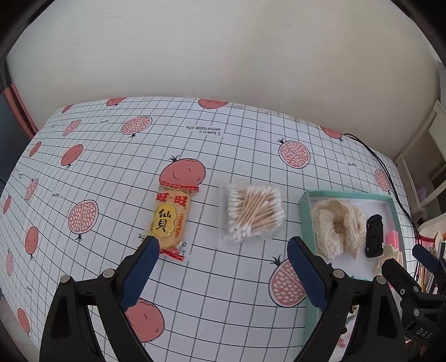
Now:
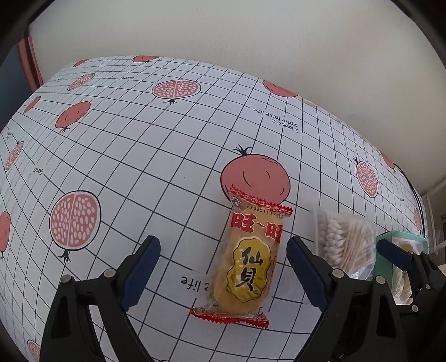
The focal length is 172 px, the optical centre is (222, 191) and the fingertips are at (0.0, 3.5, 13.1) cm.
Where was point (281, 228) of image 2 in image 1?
[186, 198]
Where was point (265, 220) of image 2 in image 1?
[174, 194]
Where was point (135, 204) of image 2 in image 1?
[115, 201]
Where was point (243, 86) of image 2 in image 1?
[182, 110]
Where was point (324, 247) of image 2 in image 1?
[226, 209]
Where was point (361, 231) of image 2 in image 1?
[260, 194]
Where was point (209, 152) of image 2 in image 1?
[154, 164]
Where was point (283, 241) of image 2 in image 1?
[195, 208]
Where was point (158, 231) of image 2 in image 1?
[127, 212]
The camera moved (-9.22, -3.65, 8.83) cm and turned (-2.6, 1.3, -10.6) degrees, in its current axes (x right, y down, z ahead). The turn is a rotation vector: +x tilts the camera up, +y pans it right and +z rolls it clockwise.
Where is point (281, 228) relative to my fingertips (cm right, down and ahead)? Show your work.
In image 1: (186, 198)
Lens distortion: small
Without the rotation = (186, 198) rotated by (2.6, -1.3, 10.6) degrees = (182, 183)
Disparity in x = 182 − 281 = -99 px
Pixels from centre = 182 − 222 = -40 px
Depth = (focal length × move right − pixels from centre × move ahead) / disparity = (172 × (-9.22) − (-40) × 8.83) / (-99) = (-1585.84 − (-353.2)) / (-99) = -1232.64 / (-99) = 12.5 cm
Right of the camera ≈ 4.6 cm
Down from the camera ≈ 2.9 cm
From the fingertips = (right, down, depth) − fingertips = (4.6, 2.9, 12.5) − (0.0, 3.5, 13.1) = (4.6, -0.6, -0.6) cm
Between the fingers? maybe
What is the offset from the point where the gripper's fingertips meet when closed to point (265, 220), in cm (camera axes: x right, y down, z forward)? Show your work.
In image 1: (174, 194)
Lens distortion: small
Without the rotation = (174, 194) rotated by (2.6, -1.3, 10.6) degrees = (171, 177)
Disparity in x = 171 − 265 = -94 px
Pixels from centre = 171 − 222 = -51 px
Depth = (focal length × move right − pixels from centre × move ahead) / disparity = (172 × (-9.22) − (-51) × 8.83) / (-94) = (-1585.84 − (-450.33)) / (-94) = -1135.51 / (-94) = 12.1 cm
Right of the camera ≈ 3.2 cm
Down from the camera ≈ 2.2 cm
From the fingertips = (right, down, depth) − fingertips = (3.2, 2.2, 12.1) − (0.0, 3.5, 13.1) = (3.2, -1.3, -1.0) cm
Between the fingers? maybe
